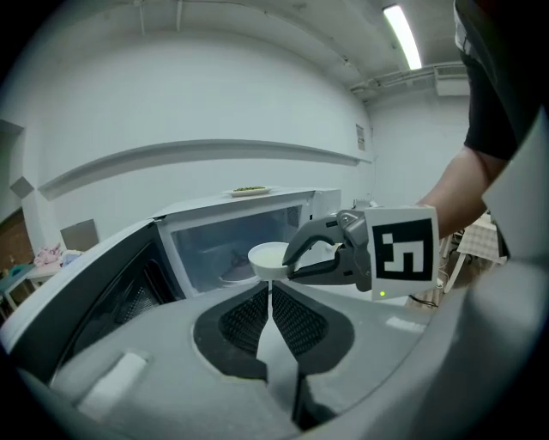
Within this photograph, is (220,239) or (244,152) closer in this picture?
(220,239)

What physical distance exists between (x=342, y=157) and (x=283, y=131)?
149.4cm

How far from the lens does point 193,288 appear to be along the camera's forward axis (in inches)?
9.50

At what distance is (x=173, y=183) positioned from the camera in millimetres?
1030

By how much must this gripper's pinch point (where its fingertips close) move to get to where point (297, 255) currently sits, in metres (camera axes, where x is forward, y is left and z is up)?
(0.084, -0.030, -0.004)

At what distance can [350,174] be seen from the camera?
7.841ft

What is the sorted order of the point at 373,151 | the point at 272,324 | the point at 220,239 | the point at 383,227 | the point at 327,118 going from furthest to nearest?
the point at 373,151, the point at 327,118, the point at 220,239, the point at 272,324, the point at 383,227

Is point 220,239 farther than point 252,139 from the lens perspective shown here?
No

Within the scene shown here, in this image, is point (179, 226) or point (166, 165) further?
point (166, 165)

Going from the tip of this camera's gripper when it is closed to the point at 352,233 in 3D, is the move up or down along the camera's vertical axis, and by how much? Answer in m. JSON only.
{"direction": "up", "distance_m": 0.039}

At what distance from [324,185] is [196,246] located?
2085 mm

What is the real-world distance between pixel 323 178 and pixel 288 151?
79.0 cm

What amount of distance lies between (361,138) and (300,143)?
6.364ft

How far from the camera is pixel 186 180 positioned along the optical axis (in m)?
1.089

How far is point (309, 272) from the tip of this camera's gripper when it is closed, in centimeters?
9.0

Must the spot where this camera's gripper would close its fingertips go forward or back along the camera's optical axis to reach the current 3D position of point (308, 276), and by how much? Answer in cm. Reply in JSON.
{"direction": "forward", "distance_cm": 7.1}

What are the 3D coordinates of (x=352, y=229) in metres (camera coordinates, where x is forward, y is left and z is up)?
(0.118, -0.080, -0.011)

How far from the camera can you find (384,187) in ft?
8.371

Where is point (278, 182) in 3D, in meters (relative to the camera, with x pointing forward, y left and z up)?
(1.594, -0.074, 0.452)

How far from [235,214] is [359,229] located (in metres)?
0.199

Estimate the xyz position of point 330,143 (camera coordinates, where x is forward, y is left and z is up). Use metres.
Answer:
(1.748, -0.901, 1.155)

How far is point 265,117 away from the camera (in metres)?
1.188

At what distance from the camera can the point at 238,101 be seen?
3.323ft

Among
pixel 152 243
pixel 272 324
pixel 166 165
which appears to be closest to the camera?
pixel 152 243

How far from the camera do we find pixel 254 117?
113.2 centimetres

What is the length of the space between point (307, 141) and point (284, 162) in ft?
1.404

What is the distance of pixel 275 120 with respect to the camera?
1253 mm
